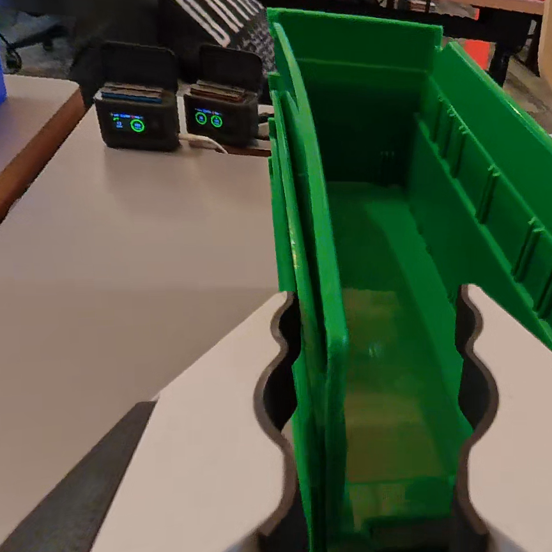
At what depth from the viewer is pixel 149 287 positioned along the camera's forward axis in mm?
422

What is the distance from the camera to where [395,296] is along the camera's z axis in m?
0.27

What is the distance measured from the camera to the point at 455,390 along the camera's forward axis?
0.22 metres

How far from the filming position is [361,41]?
1.055 ft

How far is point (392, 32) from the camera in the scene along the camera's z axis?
31.8 cm

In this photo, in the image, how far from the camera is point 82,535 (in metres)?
0.07

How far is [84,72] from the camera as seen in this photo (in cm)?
88.6

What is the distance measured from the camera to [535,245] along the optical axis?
19.1 centimetres

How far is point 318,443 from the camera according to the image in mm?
122
